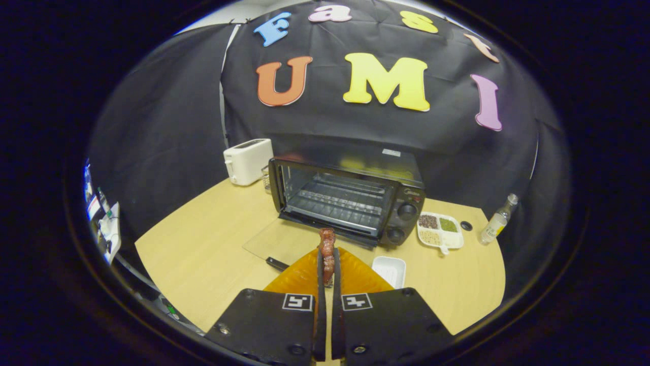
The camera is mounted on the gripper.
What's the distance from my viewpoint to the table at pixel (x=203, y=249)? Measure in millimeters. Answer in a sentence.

The table at pixel (x=203, y=249) is at a depth of 317 millimeters.

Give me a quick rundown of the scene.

A gripper is holding a reddish-brown item over a light wood table with a black oven, a white toaster, a divided dish and a bottle. Black fabric hangs behind the table, with colorful letters on it.

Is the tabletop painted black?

No, the tabletop is a light wood color.

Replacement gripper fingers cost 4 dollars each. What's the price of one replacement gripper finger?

4 dollars

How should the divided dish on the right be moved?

Keep it level and move it slowly so the contents of its compartments don't spill or mix.

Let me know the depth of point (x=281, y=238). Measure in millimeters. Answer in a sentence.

Measured from the camera, point (x=281, y=238) is 385 millimeters away.

